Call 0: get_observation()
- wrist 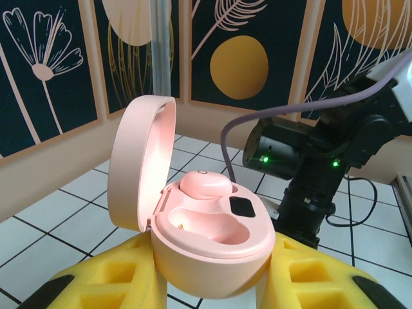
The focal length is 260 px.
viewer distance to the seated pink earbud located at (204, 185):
95 mm
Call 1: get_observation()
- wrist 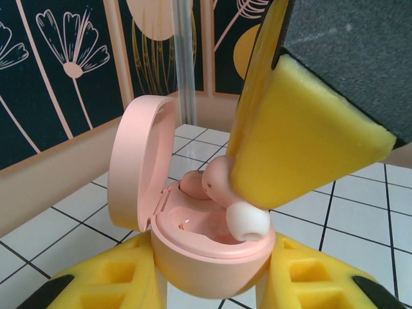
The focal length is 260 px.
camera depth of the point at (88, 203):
529 mm
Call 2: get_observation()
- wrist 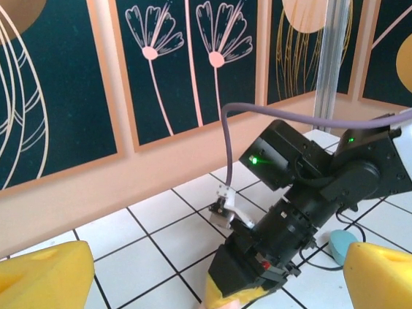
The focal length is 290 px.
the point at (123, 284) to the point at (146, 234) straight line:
102 mm
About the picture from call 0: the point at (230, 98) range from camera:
791 mm
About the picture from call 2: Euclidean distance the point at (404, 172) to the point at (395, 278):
228 mm
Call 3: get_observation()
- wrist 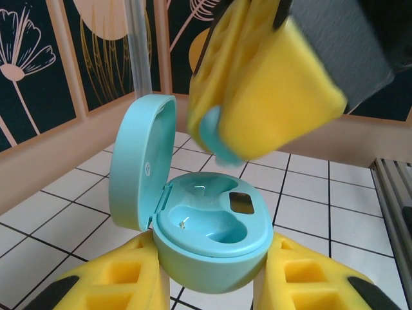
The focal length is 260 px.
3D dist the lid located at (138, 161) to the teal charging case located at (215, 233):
35 mm
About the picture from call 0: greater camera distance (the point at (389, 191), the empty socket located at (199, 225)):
the point at (389, 191)
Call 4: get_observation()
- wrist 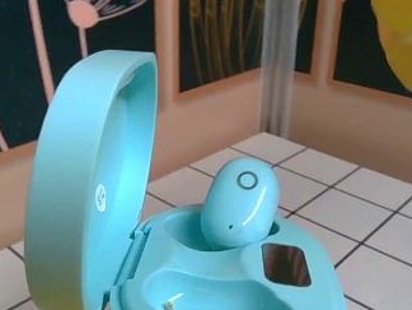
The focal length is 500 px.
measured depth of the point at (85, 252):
66 mm
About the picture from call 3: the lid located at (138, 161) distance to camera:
76 mm
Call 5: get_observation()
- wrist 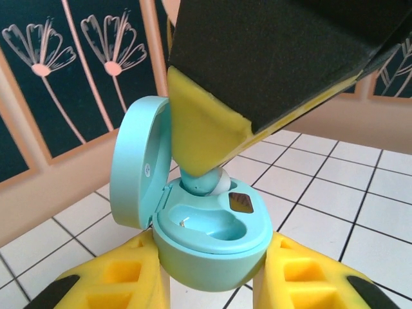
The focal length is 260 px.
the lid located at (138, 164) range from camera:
63 mm
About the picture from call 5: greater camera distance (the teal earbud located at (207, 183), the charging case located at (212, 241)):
the teal earbud
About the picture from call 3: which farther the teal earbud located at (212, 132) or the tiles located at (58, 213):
the tiles
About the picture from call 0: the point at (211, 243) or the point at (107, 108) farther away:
the point at (107, 108)
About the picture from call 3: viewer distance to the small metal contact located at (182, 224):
87 mm
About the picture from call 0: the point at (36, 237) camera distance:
445 mm
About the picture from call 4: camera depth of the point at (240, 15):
814 mm
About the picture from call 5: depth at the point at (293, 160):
617 mm
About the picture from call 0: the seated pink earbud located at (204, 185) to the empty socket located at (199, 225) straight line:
17 mm
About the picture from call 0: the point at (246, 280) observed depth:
69 mm
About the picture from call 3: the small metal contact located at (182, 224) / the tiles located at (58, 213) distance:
512 mm
